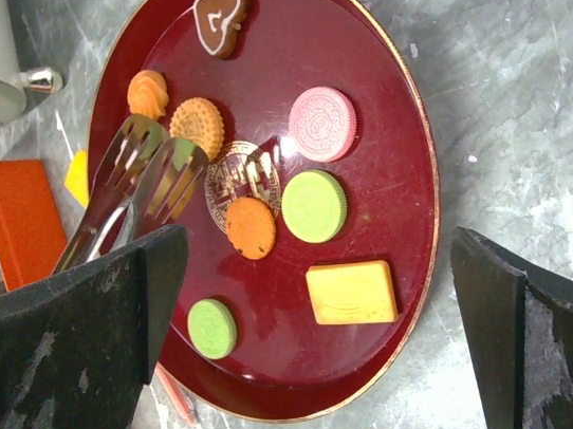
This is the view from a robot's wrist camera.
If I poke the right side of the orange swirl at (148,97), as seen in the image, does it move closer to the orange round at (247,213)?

No

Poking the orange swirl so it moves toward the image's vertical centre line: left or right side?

Left

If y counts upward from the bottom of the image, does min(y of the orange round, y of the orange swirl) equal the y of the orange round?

Yes

